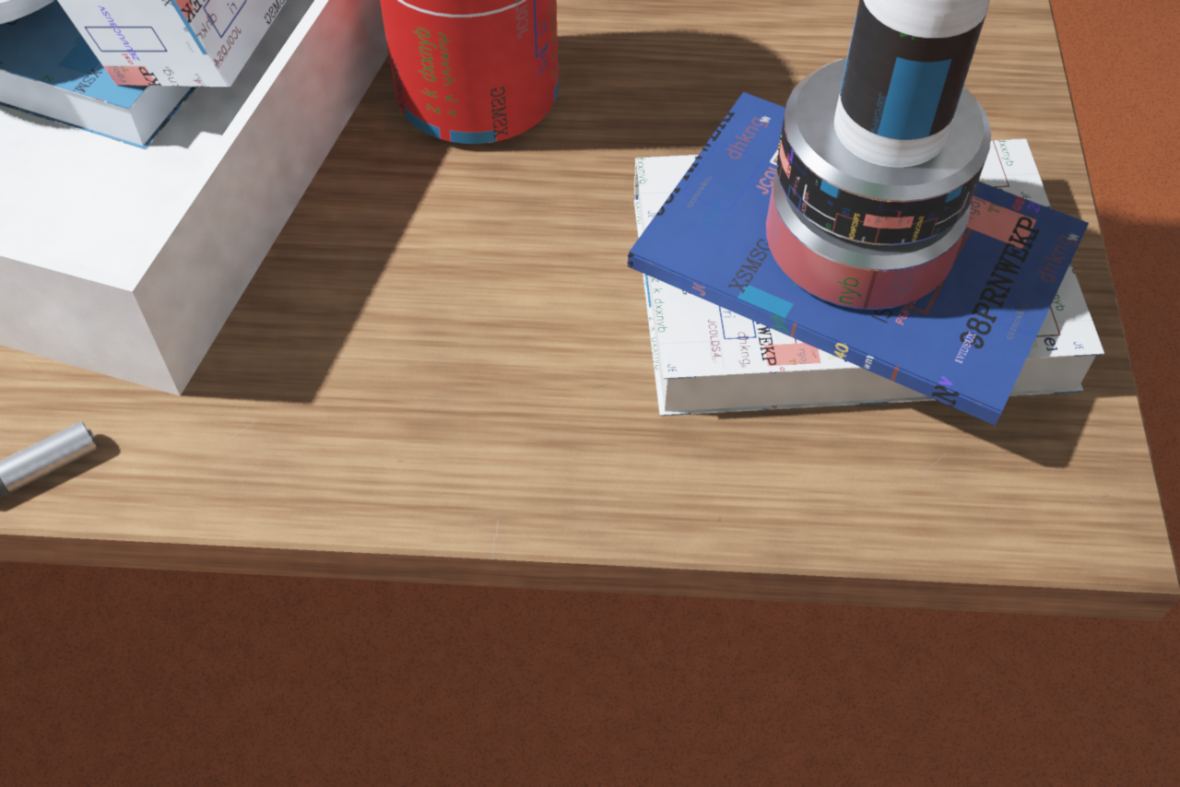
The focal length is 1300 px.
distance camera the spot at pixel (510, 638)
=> Around 118.8 centimetres
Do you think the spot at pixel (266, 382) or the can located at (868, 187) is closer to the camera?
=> The can located at (868, 187)
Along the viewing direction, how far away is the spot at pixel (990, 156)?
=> Around 63.1 centimetres
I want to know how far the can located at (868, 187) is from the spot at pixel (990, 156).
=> Around 15.0 centimetres
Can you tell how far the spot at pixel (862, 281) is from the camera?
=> Around 54.5 centimetres
